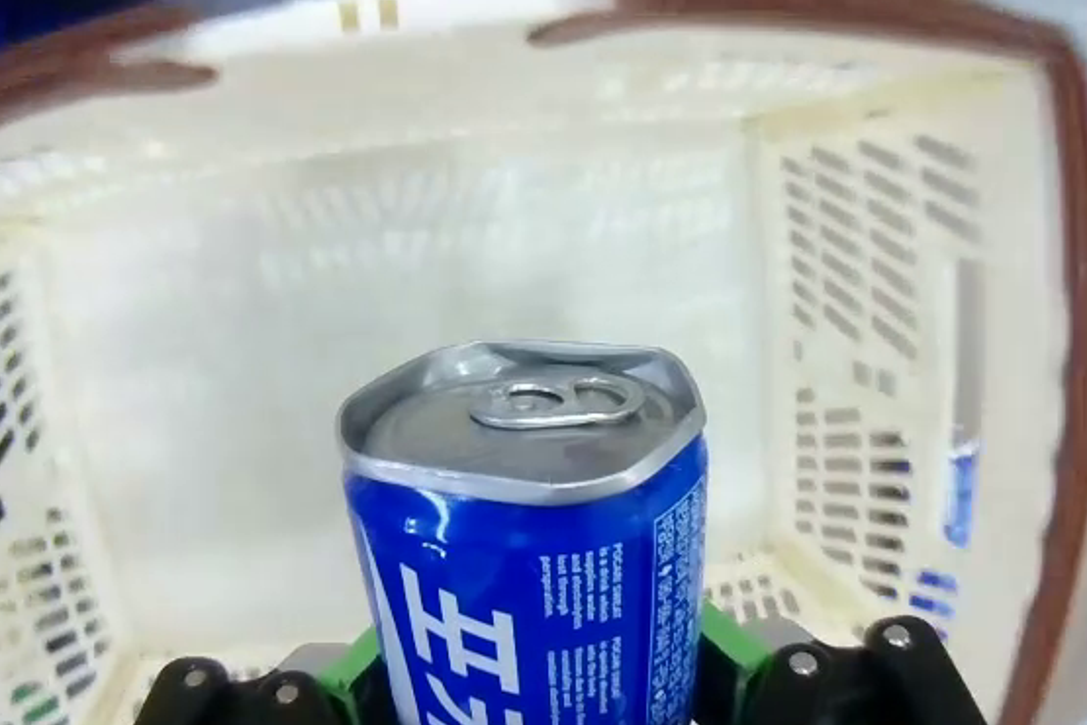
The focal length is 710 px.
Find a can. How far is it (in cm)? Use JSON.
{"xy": [525, 475], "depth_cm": 9.0}
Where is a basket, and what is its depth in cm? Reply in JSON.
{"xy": [159, 240], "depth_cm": 30.1}
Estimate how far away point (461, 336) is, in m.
0.332
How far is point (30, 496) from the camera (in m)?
0.265
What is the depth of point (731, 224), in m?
0.339
